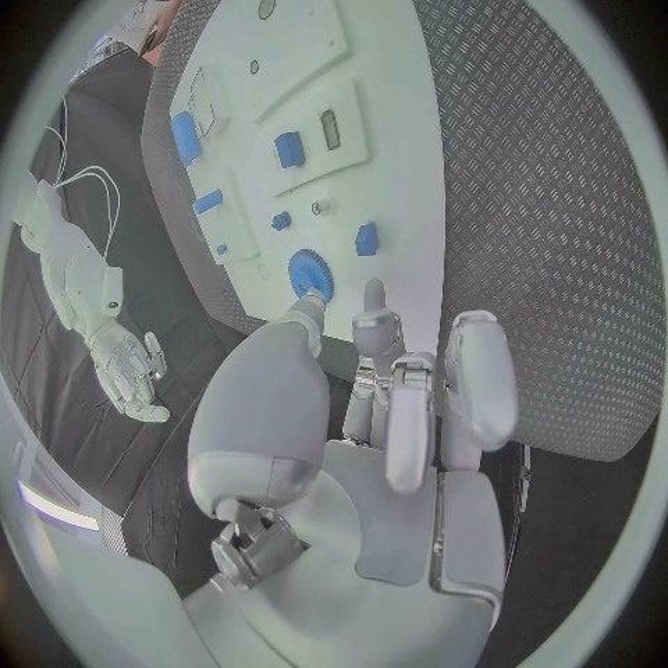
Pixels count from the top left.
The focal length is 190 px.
Of the surface at 198,156 and the surface at 398,130, which sits deeper in the scene? the surface at 198,156
Give the range difference of the surface at 170,280 relative to the surface at 400,141. Report lengths in mm. A rough figure will do. 669 mm
Give me the range from the camera to the surface at 240,153. Report lengths in mm. A rough figure will do. 159 mm
The surface at 484,184 or the surface at 266,221: which one is nearer the camera? the surface at 484,184
If you stretched a string from the surface at 198,156 straight to the surface at 398,130, how long would it be (mm)? A rough figure will do. 286 mm
